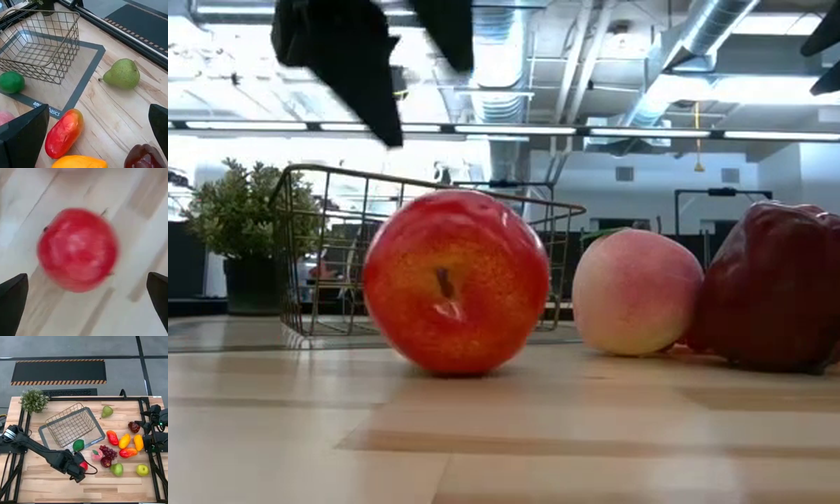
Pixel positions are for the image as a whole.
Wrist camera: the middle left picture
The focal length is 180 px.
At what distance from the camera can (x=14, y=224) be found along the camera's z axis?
208mm

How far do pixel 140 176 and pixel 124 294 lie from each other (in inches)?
6.10

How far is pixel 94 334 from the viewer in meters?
0.226

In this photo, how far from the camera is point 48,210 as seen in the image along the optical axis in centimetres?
21.5

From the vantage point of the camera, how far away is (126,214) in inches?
9.10

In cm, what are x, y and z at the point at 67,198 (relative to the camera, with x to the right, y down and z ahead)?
(-2.0, -6.6, 21.9)

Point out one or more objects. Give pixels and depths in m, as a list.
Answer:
- apple [77,250]: 0.142 m

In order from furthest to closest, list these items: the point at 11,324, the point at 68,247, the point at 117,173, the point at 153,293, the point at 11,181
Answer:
the point at 117,173
the point at 11,181
the point at 68,247
the point at 153,293
the point at 11,324

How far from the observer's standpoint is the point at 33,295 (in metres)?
0.212

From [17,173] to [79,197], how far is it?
0.081 metres

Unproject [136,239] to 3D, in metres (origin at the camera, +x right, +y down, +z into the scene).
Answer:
(0.067, -0.016, 0.234)

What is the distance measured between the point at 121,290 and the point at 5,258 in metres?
0.150

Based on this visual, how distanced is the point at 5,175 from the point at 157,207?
7.77 inches

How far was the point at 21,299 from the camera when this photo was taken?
0.307 ft

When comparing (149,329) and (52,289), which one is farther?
(149,329)

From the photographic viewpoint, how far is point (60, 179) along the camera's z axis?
8.54 inches

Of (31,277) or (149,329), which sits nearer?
(31,277)

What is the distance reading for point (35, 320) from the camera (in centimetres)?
21.3
